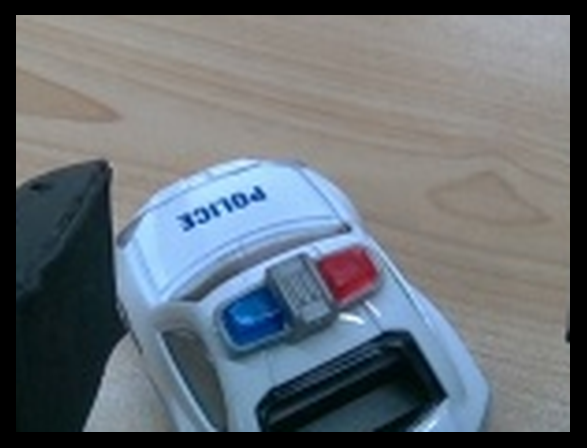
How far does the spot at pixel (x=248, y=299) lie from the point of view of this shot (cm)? roughly 9.9 centimeters
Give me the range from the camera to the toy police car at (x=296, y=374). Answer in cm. roughly 9.9 centimeters
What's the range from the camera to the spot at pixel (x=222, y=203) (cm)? roughly 12.7 centimeters
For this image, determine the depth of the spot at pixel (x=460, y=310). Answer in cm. roughly 14.0 centimeters
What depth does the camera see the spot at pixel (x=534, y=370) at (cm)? roughly 13.5 centimeters
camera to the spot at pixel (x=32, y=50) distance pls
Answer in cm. roughly 16.7 centimeters
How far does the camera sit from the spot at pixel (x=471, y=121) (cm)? roughly 15.9 centimeters
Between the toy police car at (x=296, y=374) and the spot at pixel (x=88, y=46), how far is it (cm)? roughly 9.8 centimeters
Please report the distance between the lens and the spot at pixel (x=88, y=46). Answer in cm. roughly 16.7 centimeters
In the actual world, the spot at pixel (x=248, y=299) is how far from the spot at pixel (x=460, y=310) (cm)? roughly 5.4 centimeters
